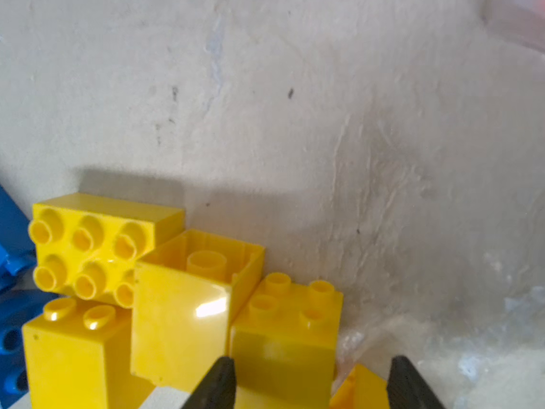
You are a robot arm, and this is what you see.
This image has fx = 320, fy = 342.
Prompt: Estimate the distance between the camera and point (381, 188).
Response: 4.3 inches.

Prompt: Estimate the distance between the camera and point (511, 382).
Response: 4.3 inches.

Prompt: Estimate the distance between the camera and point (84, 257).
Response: 4.9 inches.

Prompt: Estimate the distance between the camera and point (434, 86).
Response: 3.8 inches.

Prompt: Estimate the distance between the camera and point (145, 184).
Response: 5.3 inches.

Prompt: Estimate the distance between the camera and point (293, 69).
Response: 4.3 inches.

